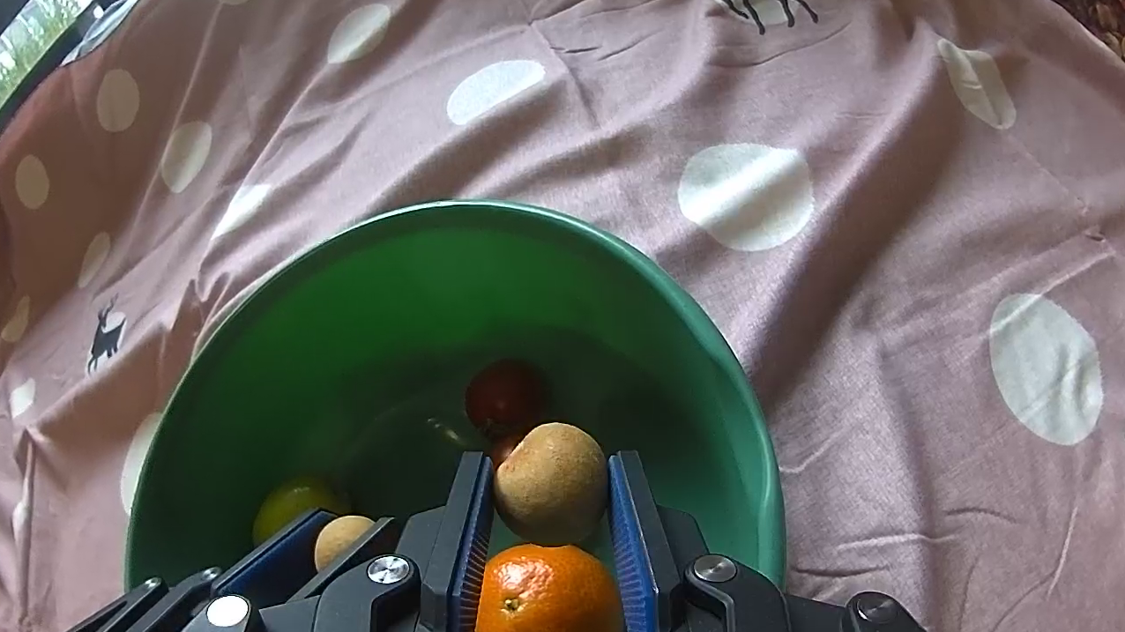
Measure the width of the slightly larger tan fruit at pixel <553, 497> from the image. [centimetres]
2.4 cm
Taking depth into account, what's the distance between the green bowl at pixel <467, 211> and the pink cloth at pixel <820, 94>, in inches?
8.8 in
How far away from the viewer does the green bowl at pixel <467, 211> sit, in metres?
0.160 m
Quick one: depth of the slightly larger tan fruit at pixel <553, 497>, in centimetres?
10.8 cm
